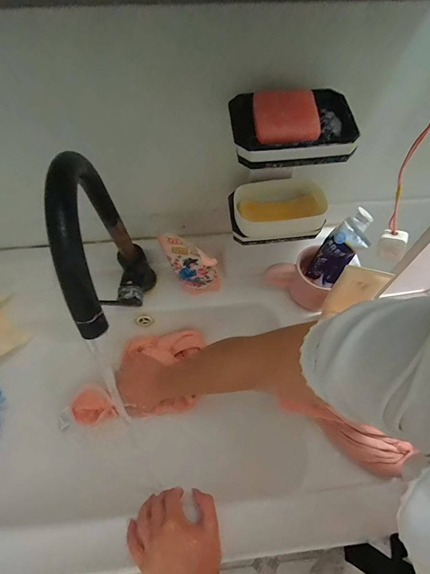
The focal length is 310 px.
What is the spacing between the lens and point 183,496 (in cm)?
41.0

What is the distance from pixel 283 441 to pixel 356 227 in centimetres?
31.6

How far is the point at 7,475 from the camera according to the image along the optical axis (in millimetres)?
449

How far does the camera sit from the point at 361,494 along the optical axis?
0.388 metres

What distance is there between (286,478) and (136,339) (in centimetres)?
33.9

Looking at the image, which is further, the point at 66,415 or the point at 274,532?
the point at 66,415

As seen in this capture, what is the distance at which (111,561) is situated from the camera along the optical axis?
1.215 feet

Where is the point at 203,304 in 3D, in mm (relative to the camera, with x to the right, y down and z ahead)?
(-20, 32, 560)

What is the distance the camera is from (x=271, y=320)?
53.9 cm

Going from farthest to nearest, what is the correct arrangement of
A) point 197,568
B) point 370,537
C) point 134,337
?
point 134,337 → point 370,537 → point 197,568

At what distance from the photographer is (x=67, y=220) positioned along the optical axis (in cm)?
23.3

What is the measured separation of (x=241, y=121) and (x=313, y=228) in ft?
0.550

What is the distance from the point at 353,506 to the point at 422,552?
11.11 inches

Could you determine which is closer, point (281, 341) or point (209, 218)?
point (281, 341)

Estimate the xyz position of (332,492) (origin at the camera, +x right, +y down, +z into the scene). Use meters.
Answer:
(0.150, 0.261, 0.399)

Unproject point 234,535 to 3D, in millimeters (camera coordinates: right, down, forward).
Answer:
(25, 307, 387)

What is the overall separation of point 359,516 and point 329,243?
1.158ft

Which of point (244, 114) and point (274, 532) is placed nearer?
point (244, 114)

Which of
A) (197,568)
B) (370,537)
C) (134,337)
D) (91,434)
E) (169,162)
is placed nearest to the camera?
(197,568)

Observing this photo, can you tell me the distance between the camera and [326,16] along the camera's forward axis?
293mm

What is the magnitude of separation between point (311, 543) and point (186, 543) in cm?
15.4

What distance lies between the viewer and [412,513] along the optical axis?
0.158 m

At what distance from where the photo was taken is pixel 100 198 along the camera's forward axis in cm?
36.9
